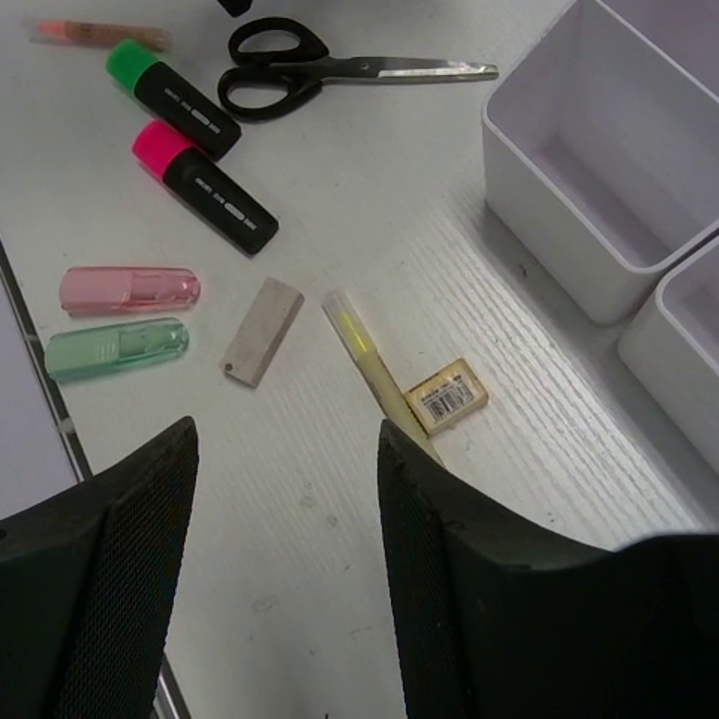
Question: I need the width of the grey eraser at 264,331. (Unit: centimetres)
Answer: 2 centimetres

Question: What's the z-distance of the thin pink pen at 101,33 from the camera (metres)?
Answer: 0.38 metres

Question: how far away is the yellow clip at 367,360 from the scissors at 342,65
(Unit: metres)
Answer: 0.17 metres

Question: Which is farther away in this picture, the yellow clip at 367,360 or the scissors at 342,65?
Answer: the scissors

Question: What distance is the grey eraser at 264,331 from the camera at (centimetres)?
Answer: 30 centimetres

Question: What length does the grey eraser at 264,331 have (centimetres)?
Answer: 5 centimetres

